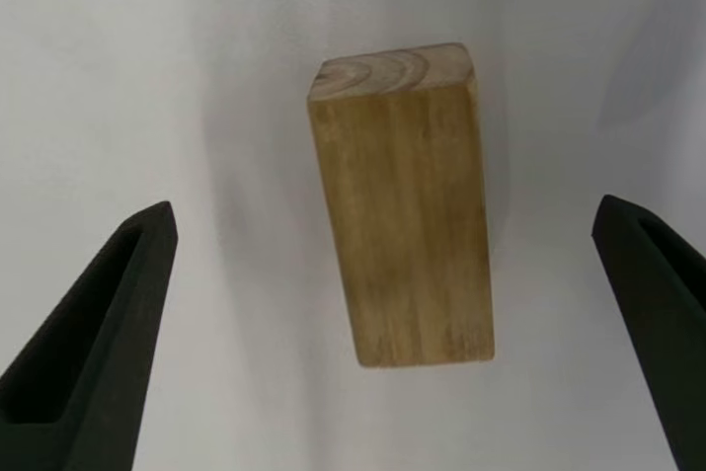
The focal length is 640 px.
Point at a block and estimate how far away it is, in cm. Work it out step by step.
Position in the image: (391, 101)
Edge pixels: (329, 213), (484, 200)
Size in the image = sqrt((484 - 329)^2 + (213 - 200)^2) = 156 px
Real size: about 2.7 cm
Distance from the camera = focal length * real size / size in the image = 640 * 2.7 / 156 = 11.1 cm
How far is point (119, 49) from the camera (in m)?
0.14
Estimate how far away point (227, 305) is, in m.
0.17
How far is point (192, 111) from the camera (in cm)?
14.1
